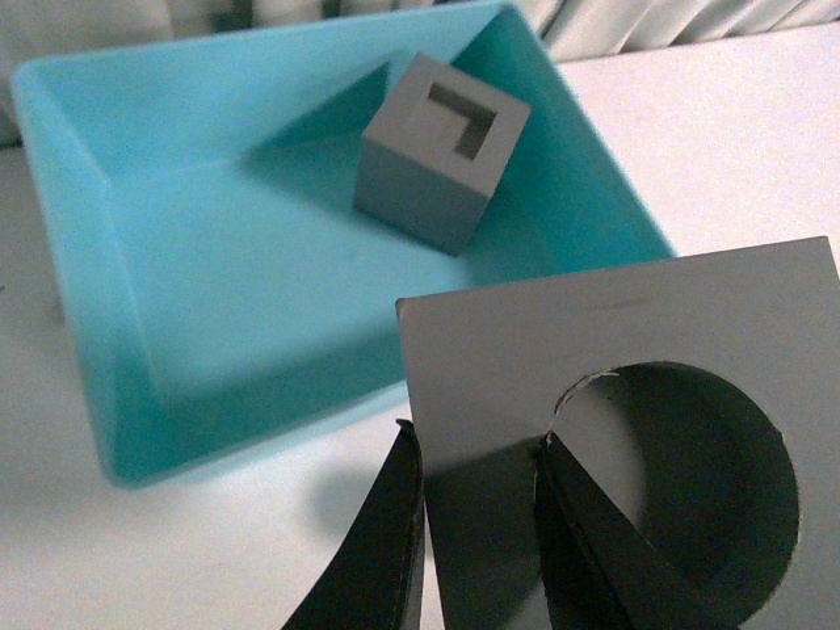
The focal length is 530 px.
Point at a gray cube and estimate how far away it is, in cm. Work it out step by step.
Position in the image: (439, 143)
Endpoints: (397, 226), (471, 78)
Size in the image = sqrt((471 - 397)**2 + (226 - 78)**2) = 165 px
Real size ~ 11.2 cm
Distance from the camera = focal length * real size / size in the image = 530 * 11.2 / 165 = 36.0 cm
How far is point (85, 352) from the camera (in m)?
0.228
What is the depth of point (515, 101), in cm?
35.8
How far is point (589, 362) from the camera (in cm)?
9.6
